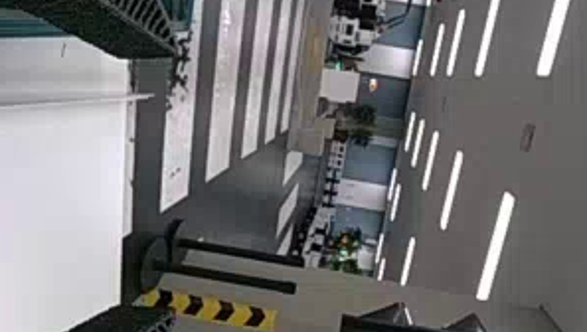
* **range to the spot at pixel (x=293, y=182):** 321.6 in
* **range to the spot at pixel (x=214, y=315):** 100.9 in
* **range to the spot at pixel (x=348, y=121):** 564.1 in
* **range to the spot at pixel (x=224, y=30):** 127.7 in
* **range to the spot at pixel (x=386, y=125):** 558.6 in
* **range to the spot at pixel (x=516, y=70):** 177.8 in
